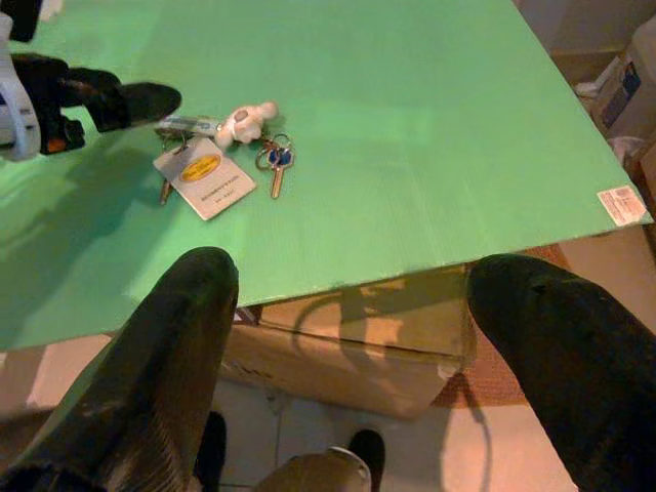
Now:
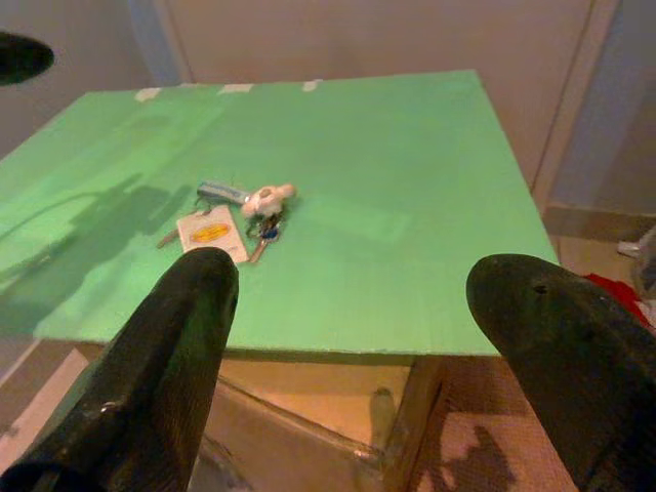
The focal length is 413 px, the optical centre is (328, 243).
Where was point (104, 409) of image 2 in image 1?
on the gripper
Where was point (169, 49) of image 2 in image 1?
out of view
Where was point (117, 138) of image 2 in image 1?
hidden
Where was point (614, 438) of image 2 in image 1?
on the gripper
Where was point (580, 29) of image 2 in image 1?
out of view
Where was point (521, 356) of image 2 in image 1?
on the gripper
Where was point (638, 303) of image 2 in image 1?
hidden
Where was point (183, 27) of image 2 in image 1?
out of view
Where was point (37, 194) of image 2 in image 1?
out of view
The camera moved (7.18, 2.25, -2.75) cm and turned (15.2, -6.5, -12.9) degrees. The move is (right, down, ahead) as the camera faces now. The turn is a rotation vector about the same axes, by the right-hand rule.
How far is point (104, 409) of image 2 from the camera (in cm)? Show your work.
Same point in image 1: it moves with the camera, so can't triangulate
Depth by eye ~ 5.5 cm
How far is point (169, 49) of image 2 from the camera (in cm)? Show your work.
Same point in image 1: out of view, so can't triangulate
Depth by eye ~ 102.8 cm
